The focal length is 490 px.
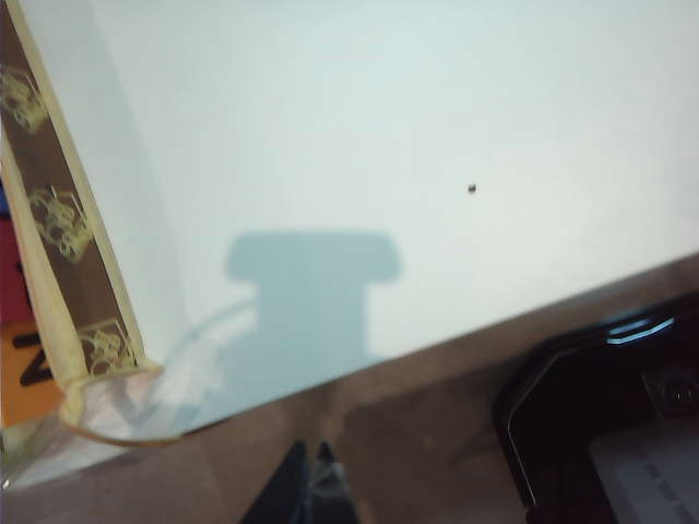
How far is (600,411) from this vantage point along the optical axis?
80.2 cm

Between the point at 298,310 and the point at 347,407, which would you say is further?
the point at 347,407

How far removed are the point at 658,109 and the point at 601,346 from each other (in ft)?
2.206

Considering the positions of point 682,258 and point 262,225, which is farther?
point 262,225

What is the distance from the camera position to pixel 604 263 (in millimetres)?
224

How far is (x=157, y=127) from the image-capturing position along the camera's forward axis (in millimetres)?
274

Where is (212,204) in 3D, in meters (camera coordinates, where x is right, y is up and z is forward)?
(-0.079, 0.032, 0.268)

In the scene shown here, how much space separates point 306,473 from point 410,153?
183 millimetres

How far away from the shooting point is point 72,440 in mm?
260

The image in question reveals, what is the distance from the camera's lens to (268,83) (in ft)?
0.848

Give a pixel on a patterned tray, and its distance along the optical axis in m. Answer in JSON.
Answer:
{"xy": [66, 250], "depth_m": 0.258}

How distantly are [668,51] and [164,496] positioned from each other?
1.242m

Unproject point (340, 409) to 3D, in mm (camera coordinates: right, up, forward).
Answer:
(-39, -306, 1033)

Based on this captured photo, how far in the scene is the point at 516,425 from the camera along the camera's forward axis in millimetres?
844

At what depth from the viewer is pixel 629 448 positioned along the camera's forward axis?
2.331 feet

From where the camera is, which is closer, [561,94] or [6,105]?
[561,94]

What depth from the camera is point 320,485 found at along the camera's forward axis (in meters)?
0.083

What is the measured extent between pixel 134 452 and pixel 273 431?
0.814m
